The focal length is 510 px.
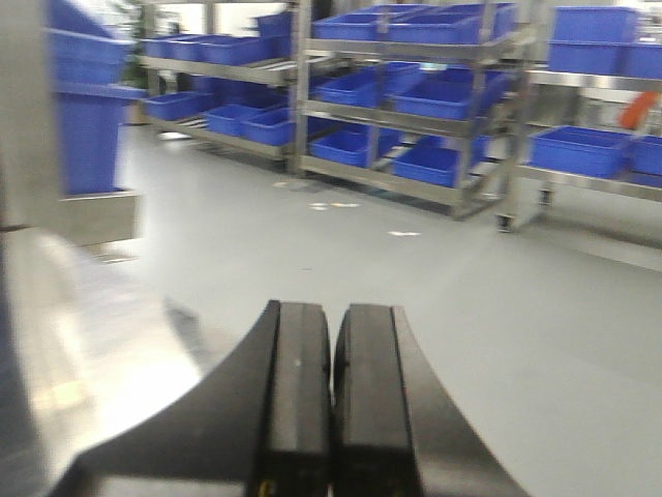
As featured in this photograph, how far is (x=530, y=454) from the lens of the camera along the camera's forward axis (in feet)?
4.124

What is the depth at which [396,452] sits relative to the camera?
0.073m

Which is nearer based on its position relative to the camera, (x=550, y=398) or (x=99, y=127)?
(x=99, y=127)

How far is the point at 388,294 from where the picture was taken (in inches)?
78.61

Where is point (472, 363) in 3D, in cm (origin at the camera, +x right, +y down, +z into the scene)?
(46.5, 42.5, 159.1)

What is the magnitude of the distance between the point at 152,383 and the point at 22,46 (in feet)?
1.264

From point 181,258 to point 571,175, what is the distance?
6.392 feet

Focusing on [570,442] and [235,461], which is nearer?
[235,461]

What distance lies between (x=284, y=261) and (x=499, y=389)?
1.106 metres

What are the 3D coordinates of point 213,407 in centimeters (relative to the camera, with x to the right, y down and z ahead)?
(-1.6, 2.8, 7.8)

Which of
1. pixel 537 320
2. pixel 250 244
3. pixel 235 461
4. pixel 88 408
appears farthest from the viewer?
pixel 250 244

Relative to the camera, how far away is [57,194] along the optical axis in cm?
60.1

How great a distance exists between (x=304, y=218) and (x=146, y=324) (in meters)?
2.480

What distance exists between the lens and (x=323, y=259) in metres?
2.311

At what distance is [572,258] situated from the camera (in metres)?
2.341

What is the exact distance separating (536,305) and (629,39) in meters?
1.349

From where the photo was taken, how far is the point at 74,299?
40.3 cm

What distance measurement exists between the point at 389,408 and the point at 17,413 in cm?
31.9

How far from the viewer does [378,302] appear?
6.372 ft

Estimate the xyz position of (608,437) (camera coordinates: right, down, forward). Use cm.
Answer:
(73.0, 53.7, 131.6)

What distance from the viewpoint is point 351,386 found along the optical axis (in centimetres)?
8.7

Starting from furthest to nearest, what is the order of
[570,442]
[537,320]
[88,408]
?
[537,320], [570,442], [88,408]

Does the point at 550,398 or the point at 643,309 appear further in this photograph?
the point at 643,309
